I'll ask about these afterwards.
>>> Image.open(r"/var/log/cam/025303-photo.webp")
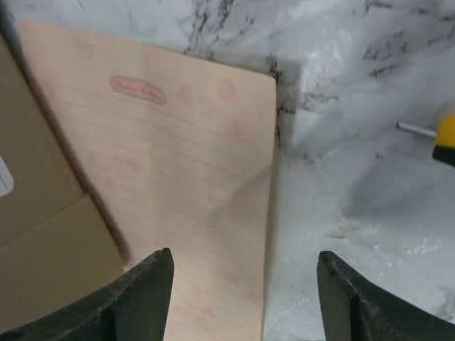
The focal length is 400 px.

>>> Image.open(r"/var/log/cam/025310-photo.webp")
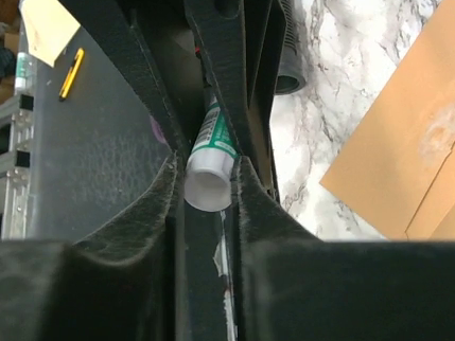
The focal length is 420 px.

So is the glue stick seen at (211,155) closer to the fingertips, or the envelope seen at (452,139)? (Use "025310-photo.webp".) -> The answer is the glue stick.
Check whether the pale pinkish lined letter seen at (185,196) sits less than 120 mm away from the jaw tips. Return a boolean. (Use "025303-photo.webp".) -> True
